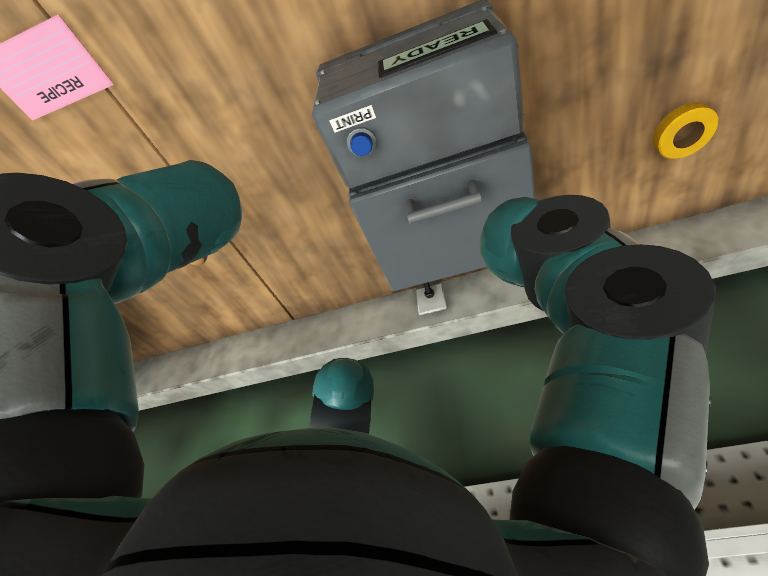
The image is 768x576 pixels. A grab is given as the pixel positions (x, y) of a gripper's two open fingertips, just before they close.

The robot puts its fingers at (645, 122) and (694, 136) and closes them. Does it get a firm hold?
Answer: No

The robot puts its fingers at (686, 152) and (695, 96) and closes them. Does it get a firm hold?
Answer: Yes

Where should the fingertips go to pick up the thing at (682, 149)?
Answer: [[651, 155], [714, 99]]

